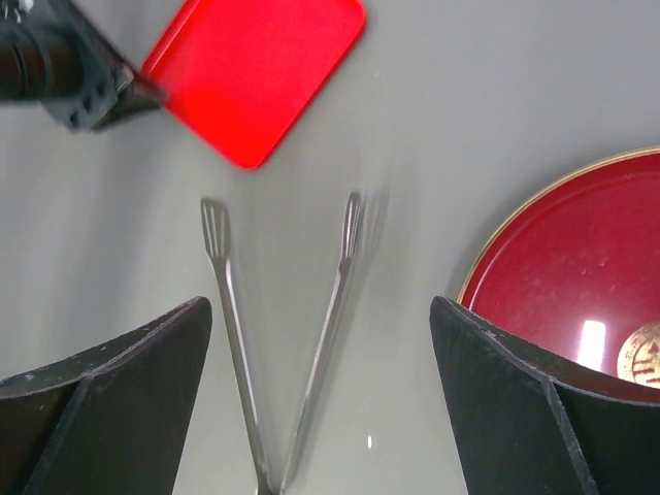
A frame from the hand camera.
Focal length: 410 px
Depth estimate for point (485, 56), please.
About 0.33 meters.
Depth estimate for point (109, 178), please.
About 0.44 meters.
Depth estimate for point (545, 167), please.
About 0.31 meters.
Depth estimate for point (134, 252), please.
About 0.42 meters.
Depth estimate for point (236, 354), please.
About 0.38 meters.
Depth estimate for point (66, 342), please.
About 0.44 meters.
